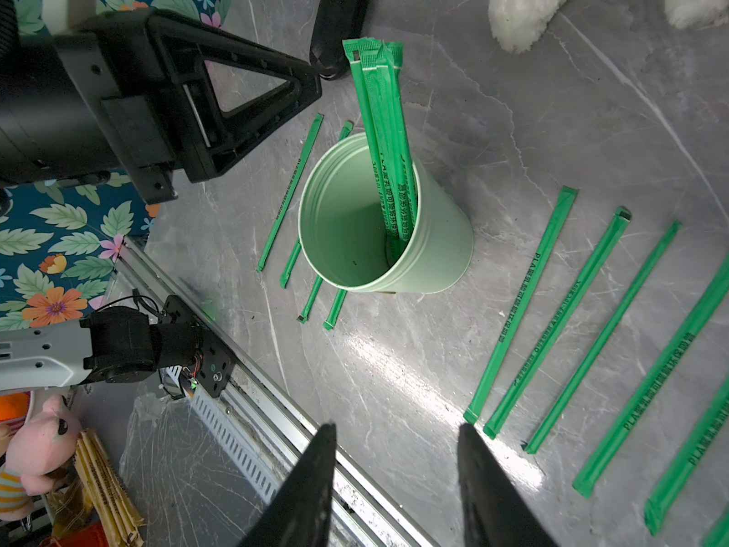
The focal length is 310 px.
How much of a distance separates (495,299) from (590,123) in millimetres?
179

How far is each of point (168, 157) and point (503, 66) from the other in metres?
0.337

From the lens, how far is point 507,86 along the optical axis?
1.034ft

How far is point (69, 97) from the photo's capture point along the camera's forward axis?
144 millimetres

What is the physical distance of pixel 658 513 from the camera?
0.757 ft

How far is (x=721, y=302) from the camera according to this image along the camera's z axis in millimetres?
220

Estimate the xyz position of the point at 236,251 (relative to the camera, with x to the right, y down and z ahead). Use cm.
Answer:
(-20.5, -3.4, 51.5)

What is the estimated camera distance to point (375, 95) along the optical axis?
167 mm

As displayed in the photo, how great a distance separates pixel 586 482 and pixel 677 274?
0.182 m

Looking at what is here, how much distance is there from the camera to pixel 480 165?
0.324 m

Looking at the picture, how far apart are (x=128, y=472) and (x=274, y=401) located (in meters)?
0.391

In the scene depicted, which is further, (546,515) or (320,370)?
(320,370)

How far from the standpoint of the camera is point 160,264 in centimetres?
62.6

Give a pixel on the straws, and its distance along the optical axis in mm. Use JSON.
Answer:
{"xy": [520, 304], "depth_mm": 291}

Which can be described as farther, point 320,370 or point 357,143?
point 320,370

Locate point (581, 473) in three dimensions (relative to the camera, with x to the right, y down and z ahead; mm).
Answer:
(191, 164, 259)

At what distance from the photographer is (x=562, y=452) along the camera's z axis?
268 mm
